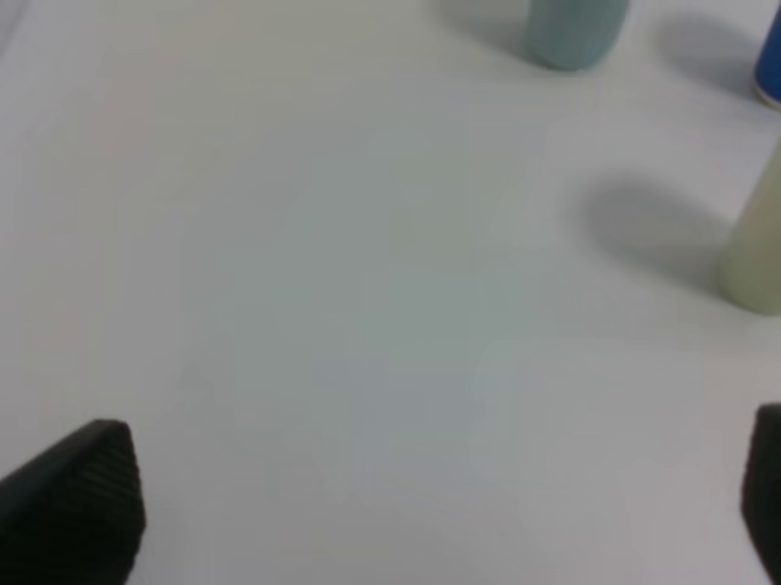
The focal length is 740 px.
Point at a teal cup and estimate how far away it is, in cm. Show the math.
Position in the image: (570, 33)
Edge pixels: (526, 35), (618, 35)
Apparent size = 618 - 526 = 92 px
Physical size ≈ 5.7 cm
Distance = focal length · physical size / apparent size = 740 · 5.7 / 92 = 45.8 cm
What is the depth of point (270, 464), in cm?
30.1
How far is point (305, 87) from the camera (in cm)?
46.4
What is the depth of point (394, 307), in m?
0.355
